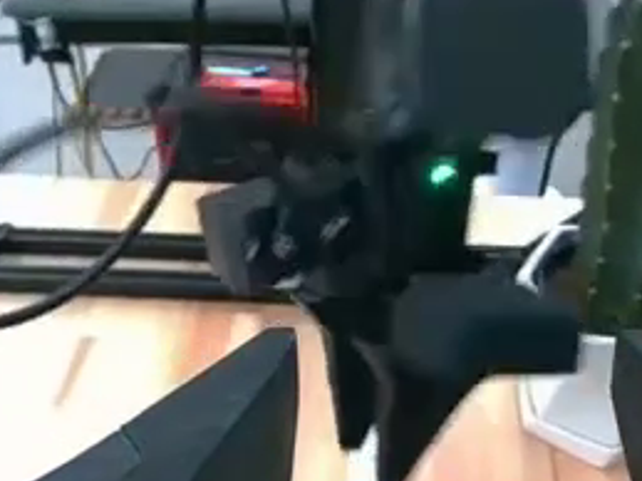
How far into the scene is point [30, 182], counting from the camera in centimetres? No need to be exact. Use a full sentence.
The camera's distance to point [30, 182] comes out to 88 cm.

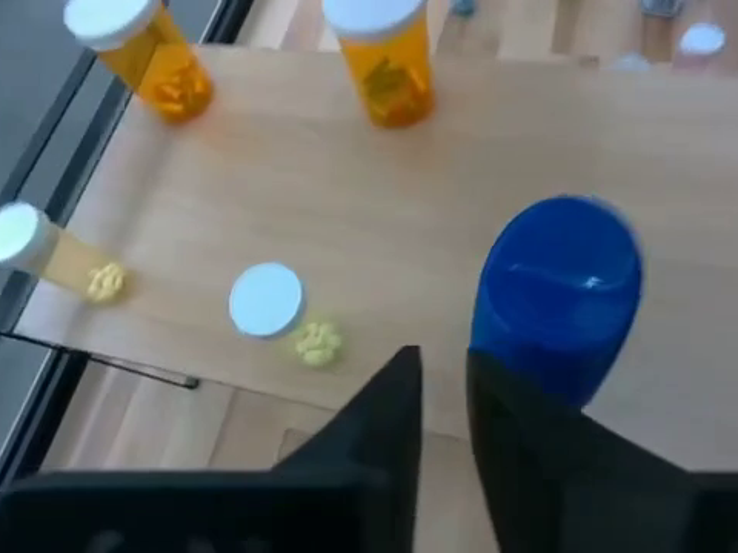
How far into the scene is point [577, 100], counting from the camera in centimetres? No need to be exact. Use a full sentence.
The camera's distance to point [577, 100] comes out to 24 cm.

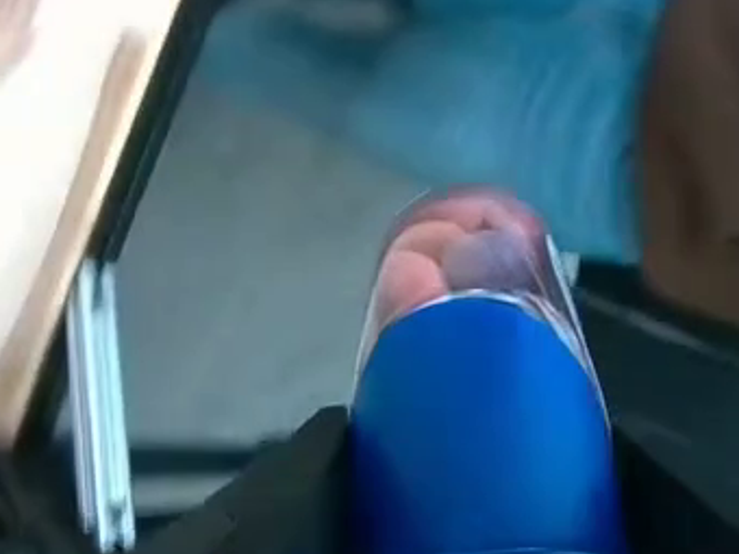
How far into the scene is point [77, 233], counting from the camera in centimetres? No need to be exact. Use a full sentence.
The camera's distance to point [77, 233] comes out to 39 cm.

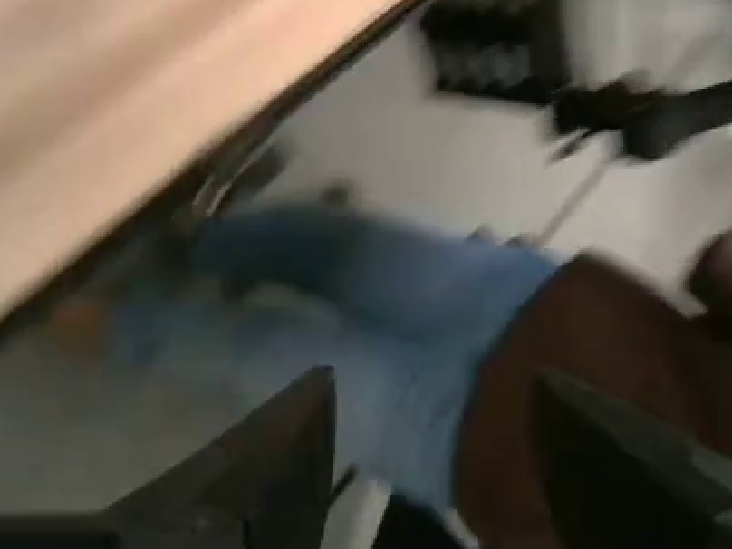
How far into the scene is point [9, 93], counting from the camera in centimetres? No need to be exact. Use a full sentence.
The camera's distance to point [9, 93] comes out to 35 cm.

